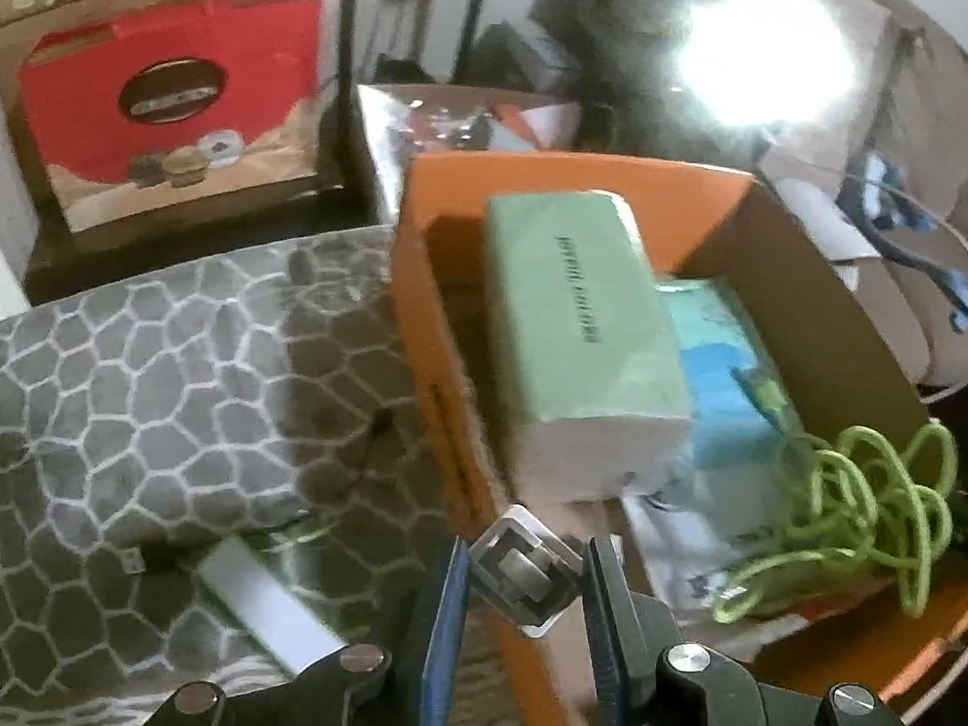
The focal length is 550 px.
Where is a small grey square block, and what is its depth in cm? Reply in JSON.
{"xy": [526, 583], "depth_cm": 12.8}
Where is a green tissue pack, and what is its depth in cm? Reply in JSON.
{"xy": [582, 322], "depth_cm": 21.3}
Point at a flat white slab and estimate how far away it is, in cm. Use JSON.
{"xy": [269, 612], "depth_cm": 19.4}
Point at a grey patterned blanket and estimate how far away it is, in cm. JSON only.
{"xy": [108, 393], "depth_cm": 23.5}
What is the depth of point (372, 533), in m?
0.243
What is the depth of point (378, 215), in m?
0.563
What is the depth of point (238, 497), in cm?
23.3
